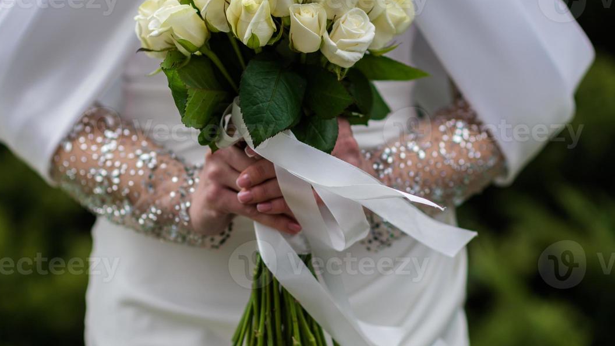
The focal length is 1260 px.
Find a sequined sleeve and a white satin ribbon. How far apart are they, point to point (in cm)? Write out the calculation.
Sequined sleeve: at (128, 179), depth ≈ 127.6 cm
White satin ribbon: at (341, 237), depth ≈ 118.6 cm
Gap across the image ≈ 21.8 cm
Depth gap = 127.6 - 118.6 = 9.0 cm
Distance = sqrt(gap across the image^2 + depth gap^2) = sqrt(21.8^2 + 9.0^2) = 23.6 cm
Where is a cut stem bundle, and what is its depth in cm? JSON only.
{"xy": [282, 336], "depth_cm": 122.4}
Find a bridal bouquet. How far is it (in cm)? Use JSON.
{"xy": [276, 72], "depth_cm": 109.3}
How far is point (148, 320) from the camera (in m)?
1.337
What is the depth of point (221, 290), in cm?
131.7
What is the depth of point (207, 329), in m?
1.321
